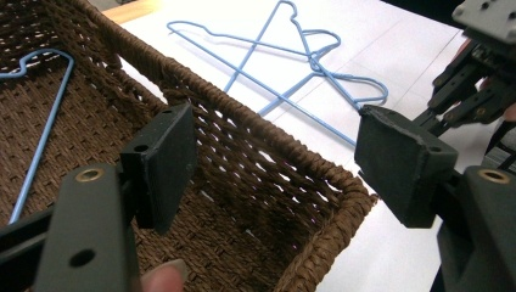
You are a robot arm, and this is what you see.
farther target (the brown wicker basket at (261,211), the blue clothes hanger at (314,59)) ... blue clothes hanger
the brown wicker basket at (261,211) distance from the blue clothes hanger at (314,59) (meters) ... 0.278
